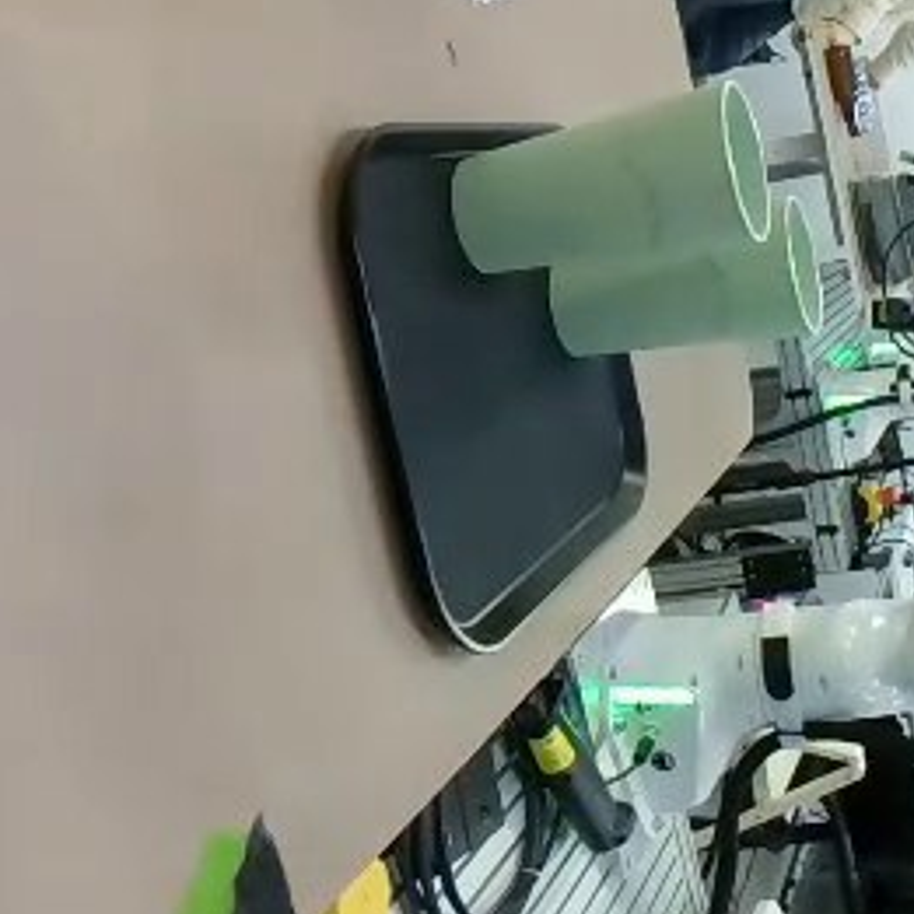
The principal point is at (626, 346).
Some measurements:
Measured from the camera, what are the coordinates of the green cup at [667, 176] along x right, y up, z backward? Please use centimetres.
1.5, 8.1, -62.3

